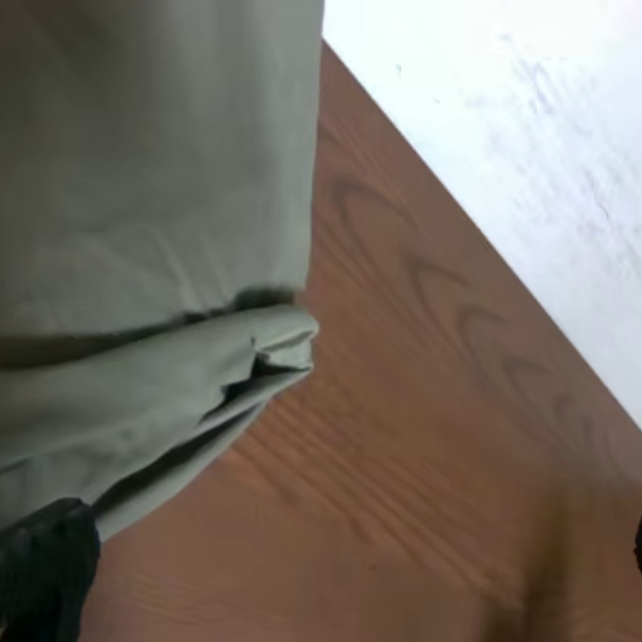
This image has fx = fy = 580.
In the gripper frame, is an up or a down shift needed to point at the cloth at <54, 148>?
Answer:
It's up.
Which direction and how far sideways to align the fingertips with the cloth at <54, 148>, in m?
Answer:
About 0.116 m left.
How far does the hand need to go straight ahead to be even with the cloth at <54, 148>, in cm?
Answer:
14.7 cm forward.
